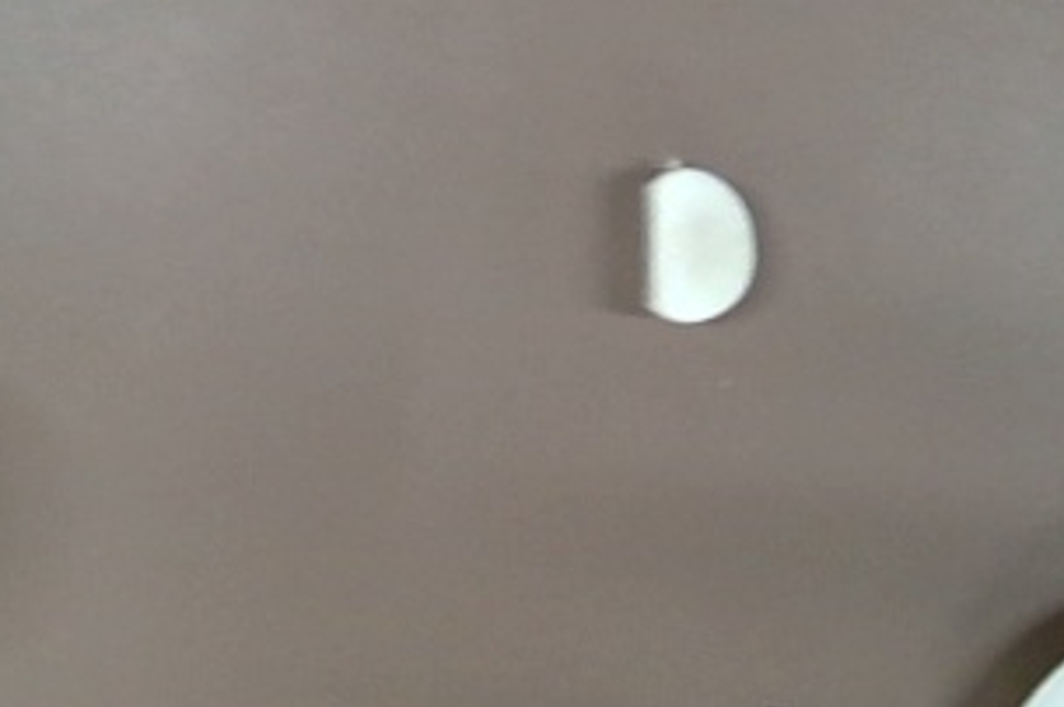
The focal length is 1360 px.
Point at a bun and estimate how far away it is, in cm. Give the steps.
Location: (705, 246)
Opposite edges: (698, 169), (698, 323)
Span in the image = 323 - 169 = 154 px
True span ≈ 6.4 cm
Depth = focal length · true span / span in the image = 1360 · 6.4 / 154 = 56.5 cm
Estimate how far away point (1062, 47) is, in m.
0.58
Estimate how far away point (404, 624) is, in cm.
60.5
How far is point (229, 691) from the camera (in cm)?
61.1
